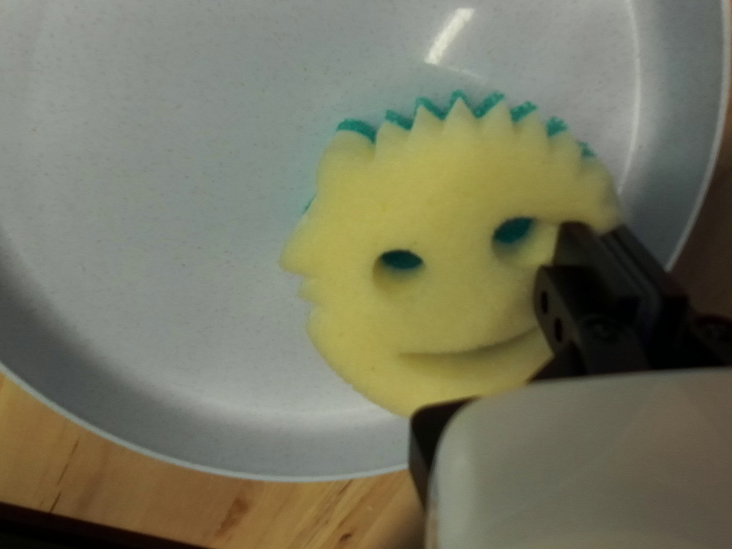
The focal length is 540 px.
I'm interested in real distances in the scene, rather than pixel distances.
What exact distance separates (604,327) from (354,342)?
0.078 metres

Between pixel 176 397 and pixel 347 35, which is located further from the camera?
pixel 176 397

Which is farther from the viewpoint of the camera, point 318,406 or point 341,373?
point 318,406

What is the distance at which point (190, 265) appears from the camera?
0.630 feet

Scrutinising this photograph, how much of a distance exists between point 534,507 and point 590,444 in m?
0.012

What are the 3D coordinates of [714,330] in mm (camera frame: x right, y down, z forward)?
(71, 11, 109)

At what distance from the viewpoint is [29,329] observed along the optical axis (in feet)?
0.612

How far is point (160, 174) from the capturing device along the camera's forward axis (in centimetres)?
17.6

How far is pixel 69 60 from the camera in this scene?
0.515 ft

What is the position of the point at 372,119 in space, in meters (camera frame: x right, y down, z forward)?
(0.002, -0.051, 0.176)

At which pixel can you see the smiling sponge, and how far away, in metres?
[439,244], 0.152 metres

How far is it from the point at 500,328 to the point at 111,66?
14.0 cm

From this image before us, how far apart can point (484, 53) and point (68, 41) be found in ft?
0.406

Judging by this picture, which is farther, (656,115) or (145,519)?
(145,519)

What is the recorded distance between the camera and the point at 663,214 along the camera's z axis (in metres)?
0.188

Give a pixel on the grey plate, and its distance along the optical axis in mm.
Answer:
[145,183], 177 mm

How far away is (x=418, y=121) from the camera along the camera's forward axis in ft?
0.467

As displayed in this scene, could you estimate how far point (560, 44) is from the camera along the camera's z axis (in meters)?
0.172

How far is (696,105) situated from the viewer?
171 millimetres
